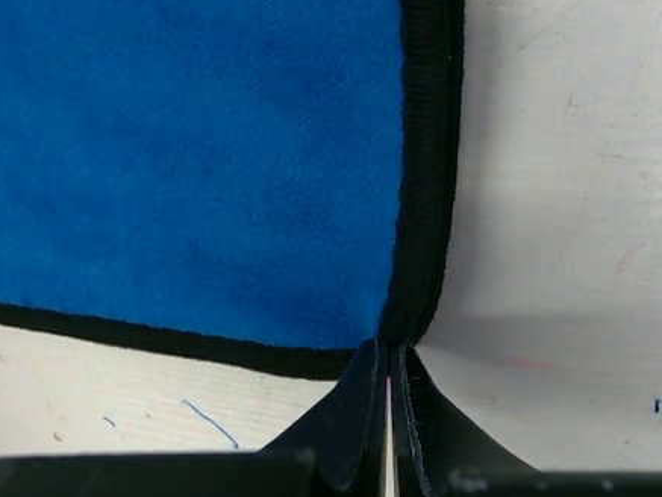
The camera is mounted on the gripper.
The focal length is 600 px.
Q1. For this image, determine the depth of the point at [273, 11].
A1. 13.7 centimeters.

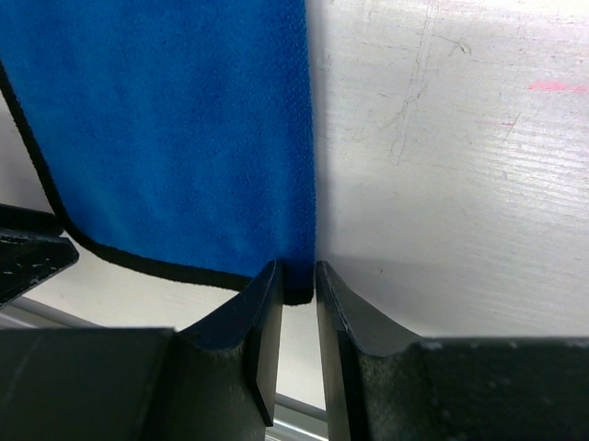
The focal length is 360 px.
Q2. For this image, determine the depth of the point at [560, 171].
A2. 10.7 centimeters.

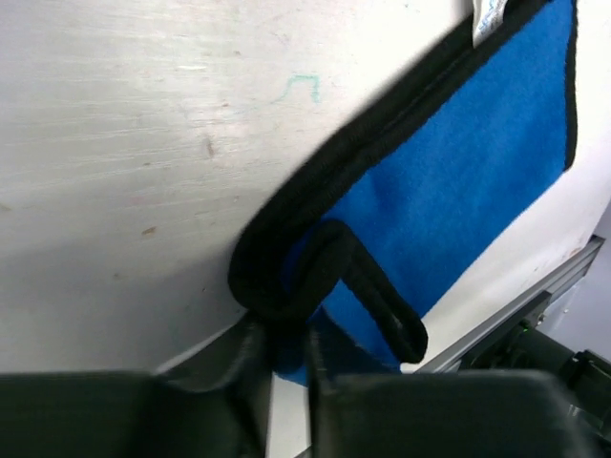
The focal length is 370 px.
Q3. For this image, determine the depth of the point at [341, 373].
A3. 7.0 centimeters.

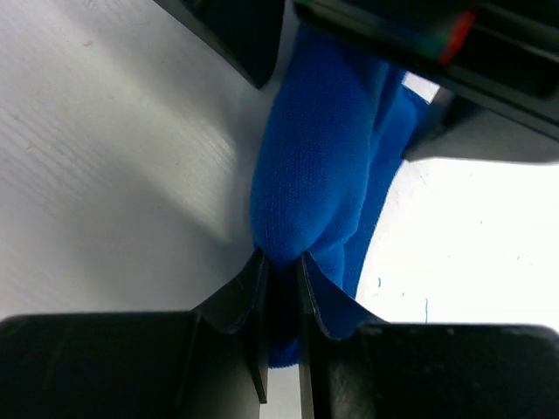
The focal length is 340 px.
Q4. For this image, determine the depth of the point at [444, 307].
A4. 21.6 centimeters.

